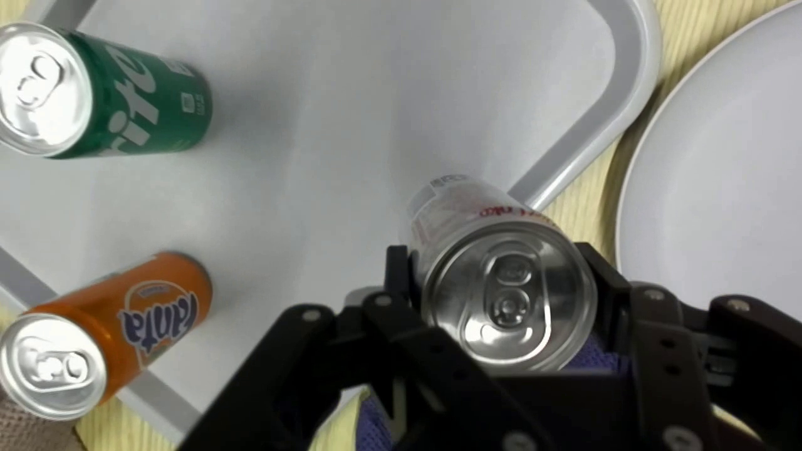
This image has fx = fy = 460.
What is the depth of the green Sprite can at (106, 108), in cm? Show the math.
Physical size: about 5.1 cm
Opposite edges: (106, 41), (106, 155)
Size in pixels = 155 - 41 = 114 px
Distance = focal length * physical size / size in pixels = 460 * 5.1 / 114 = 20.6 cm
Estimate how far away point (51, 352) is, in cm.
21.4
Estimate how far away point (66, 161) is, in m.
0.30
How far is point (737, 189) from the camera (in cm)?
27.7
